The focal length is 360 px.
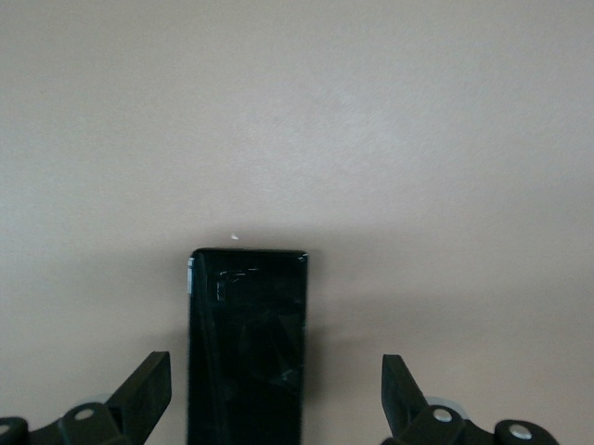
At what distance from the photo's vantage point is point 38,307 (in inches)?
8.75

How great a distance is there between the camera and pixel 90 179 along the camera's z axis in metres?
0.22

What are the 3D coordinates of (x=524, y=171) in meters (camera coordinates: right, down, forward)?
(0.144, -0.036, 0.228)

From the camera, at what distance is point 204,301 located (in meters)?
0.21

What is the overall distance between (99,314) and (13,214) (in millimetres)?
80

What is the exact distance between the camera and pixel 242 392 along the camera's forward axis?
21.7 cm

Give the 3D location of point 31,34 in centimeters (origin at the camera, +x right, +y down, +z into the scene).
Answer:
(-15.9, -11.4, 21.2)

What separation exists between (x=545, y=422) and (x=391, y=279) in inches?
5.69

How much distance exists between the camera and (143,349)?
227mm

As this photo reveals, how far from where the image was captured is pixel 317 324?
230 mm

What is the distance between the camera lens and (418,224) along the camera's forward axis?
22.7 cm

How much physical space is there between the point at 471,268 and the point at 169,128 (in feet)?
0.69

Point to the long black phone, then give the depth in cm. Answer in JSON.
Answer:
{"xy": [248, 348], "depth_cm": 21.5}

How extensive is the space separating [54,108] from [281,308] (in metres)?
0.18

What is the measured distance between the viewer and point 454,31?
0.22 metres
